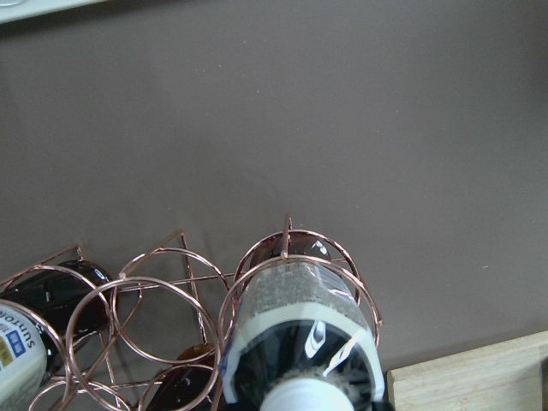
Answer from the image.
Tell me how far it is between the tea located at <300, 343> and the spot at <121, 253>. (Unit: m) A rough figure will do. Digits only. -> 0.23
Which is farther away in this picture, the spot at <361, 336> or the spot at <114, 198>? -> spot at <114, 198>
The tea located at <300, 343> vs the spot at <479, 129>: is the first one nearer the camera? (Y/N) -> Y
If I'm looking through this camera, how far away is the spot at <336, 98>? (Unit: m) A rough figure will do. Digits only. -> 0.33
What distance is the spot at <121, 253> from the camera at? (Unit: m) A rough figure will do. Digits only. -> 0.33
